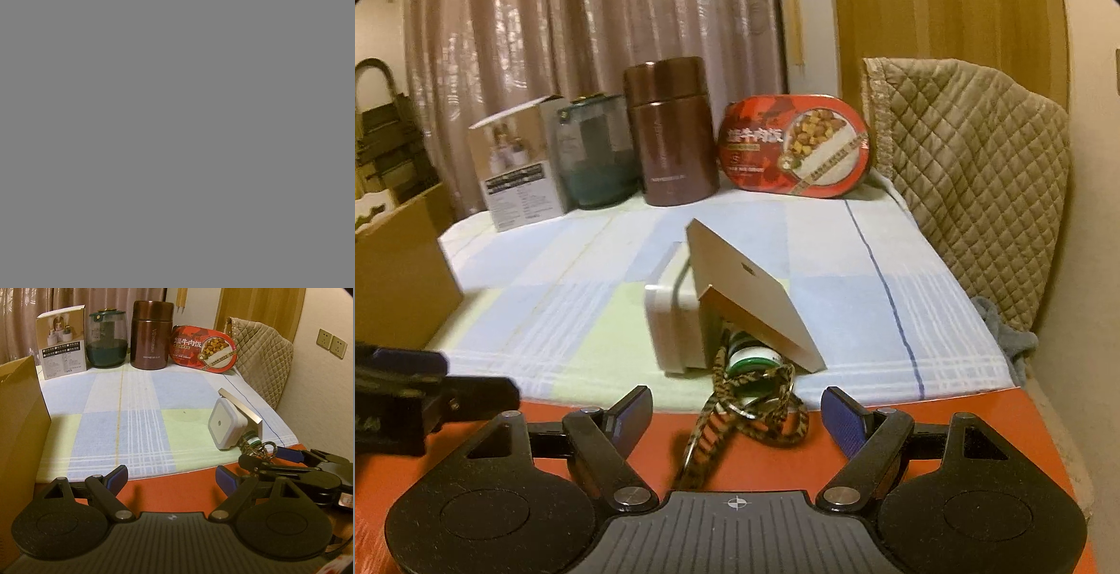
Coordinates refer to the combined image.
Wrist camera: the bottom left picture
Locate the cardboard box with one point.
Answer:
(19,420)

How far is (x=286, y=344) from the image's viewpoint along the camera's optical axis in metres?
0.547

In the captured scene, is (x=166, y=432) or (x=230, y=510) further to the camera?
(x=166, y=432)

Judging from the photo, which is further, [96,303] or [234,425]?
[96,303]

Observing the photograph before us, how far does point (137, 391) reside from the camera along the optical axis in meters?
0.342

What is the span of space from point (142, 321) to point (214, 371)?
0.254 meters

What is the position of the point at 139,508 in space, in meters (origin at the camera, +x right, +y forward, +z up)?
(-0.037, 0.167, -0.092)

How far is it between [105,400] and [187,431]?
6.76 inches

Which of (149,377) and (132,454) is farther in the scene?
(149,377)

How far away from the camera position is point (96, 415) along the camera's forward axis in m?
0.268

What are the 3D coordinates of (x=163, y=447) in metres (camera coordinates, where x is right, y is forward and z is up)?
(-0.012, 0.238, -0.030)

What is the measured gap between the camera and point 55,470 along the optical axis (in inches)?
7.00

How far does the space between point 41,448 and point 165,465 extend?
193 mm

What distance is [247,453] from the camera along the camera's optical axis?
231 millimetres

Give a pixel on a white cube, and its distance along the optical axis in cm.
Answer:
(226, 424), 22.8 cm

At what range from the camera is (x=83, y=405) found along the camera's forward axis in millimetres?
283

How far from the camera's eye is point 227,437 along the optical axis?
227 millimetres

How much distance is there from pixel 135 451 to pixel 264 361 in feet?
2.136

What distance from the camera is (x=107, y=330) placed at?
34.4 centimetres
